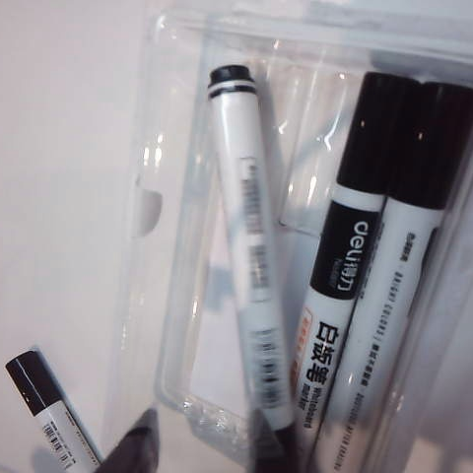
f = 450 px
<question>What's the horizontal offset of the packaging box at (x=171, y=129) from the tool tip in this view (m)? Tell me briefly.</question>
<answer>About 0.021 m left, I think.</answer>
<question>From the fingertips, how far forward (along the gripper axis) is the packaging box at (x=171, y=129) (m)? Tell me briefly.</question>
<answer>0.102 m or so.</answer>
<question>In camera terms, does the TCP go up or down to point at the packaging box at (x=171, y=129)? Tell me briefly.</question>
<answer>Looks like up.</answer>
